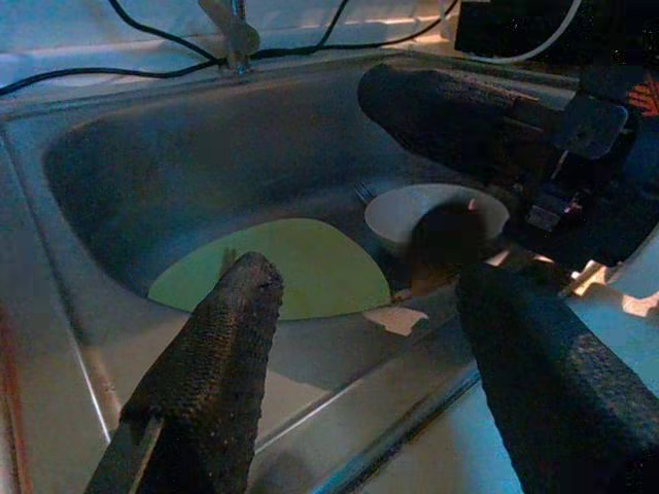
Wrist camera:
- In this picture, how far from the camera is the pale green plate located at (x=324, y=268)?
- 45.1 cm
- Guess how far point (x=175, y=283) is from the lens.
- 41.4 cm
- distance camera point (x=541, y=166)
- 14.7 cm
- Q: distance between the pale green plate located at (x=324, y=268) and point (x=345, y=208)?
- 14.0 cm
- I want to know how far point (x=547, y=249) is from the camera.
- 16.2 cm
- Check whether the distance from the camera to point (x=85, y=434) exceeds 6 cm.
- yes
